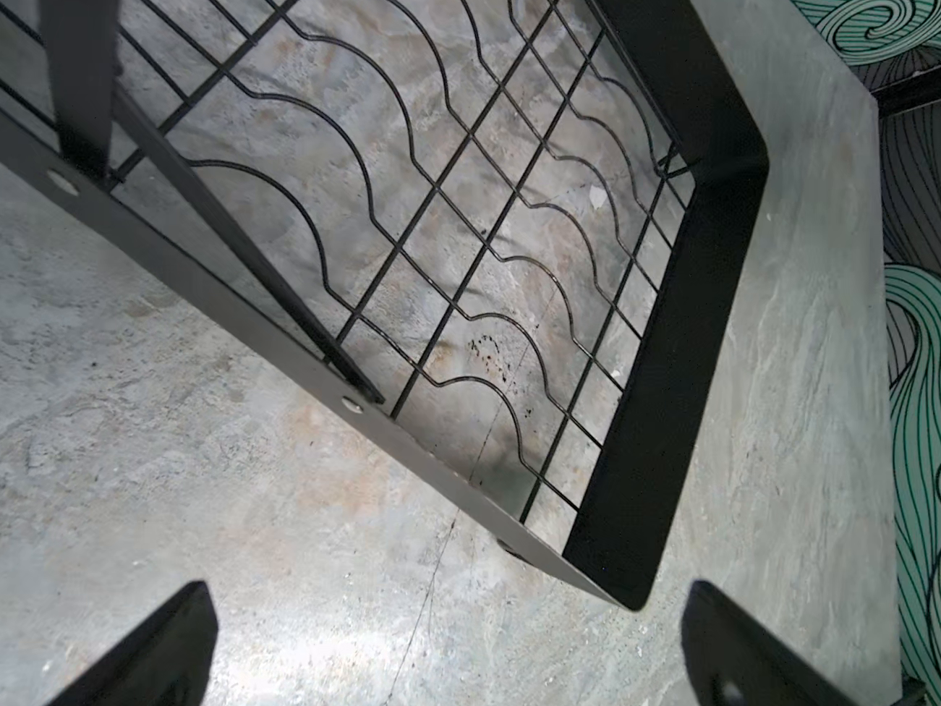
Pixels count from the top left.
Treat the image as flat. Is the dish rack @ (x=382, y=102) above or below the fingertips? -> The dish rack @ (x=382, y=102) appears above the fingertips in the image.
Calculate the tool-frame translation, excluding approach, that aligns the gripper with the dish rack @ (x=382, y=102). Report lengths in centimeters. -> You'd move 2.8 centimeters to the left and 7.2 centimeters up.
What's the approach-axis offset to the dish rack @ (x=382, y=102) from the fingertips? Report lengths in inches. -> Around 7.4 inches forward.
